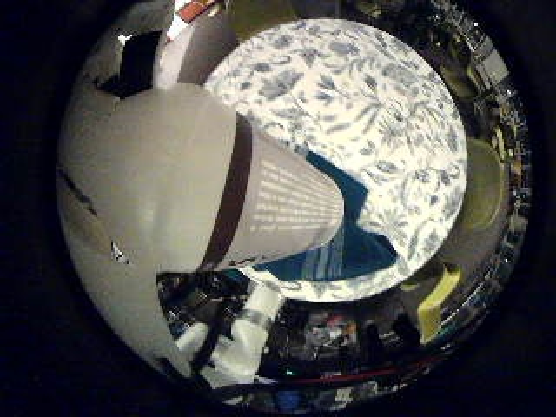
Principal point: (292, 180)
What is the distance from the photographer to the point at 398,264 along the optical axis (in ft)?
0.797

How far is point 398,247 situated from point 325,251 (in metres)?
0.211

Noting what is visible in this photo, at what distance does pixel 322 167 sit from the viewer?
270 millimetres

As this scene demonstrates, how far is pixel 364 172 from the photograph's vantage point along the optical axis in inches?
10.42

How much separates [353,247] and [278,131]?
28.4cm

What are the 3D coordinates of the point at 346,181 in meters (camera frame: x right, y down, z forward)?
(0.105, 0.013, 0.256)

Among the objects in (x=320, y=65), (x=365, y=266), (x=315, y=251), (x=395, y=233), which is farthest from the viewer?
(x=320, y=65)

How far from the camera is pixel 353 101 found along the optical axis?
26.8 centimetres

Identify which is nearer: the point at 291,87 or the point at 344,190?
the point at 344,190

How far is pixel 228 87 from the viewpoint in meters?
0.317

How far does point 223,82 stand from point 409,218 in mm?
642

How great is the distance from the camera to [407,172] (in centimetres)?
24.6

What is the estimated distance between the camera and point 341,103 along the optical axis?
0.273m

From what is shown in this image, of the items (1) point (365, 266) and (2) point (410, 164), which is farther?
(2) point (410, 164)

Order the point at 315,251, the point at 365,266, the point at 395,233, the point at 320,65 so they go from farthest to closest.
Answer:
the point at 320,65 > the point at 395,233 > the point at 315,251 > the point at 365,266

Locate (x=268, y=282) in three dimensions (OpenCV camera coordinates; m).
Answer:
(-0.075, 0.303, 0.300)

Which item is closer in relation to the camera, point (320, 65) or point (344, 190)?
point (344, 190)

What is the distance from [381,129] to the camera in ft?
0.843

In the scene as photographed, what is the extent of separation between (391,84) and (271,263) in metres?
0.515

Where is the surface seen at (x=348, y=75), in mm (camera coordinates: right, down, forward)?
(137, -255, 268)

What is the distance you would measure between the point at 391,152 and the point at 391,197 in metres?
0.103

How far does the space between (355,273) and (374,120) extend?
31.5 centimetres

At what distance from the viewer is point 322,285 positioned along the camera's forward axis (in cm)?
27.7
